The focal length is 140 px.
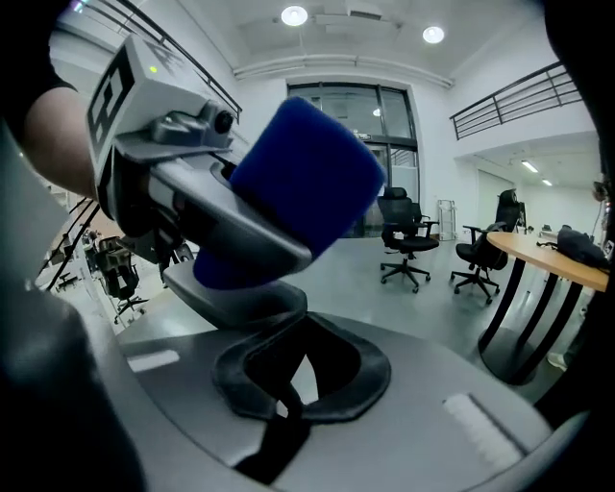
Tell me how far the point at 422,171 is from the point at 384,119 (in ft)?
5.51

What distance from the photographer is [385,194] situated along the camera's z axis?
5.783 feet

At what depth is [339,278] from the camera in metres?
1.79

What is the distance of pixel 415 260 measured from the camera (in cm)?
201.2

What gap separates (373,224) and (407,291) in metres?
2.47

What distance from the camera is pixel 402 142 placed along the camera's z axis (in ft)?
9.58

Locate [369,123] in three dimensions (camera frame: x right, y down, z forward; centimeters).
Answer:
(157.7, -300.2, 295.7)

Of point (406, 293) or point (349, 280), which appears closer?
point (406, 293)

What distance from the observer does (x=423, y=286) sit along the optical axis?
1361mm

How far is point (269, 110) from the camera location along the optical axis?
9.070 feet

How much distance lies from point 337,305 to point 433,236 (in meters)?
3.58

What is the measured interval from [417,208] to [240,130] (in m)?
4.77

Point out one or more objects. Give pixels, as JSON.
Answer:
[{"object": "cloth", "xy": [303, 183]}]

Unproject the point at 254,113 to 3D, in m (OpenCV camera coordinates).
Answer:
(-1.335, -3.136, 2.787)

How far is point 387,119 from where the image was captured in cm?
288.1

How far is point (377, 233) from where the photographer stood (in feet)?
11.74

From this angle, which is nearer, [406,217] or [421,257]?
[406,217]
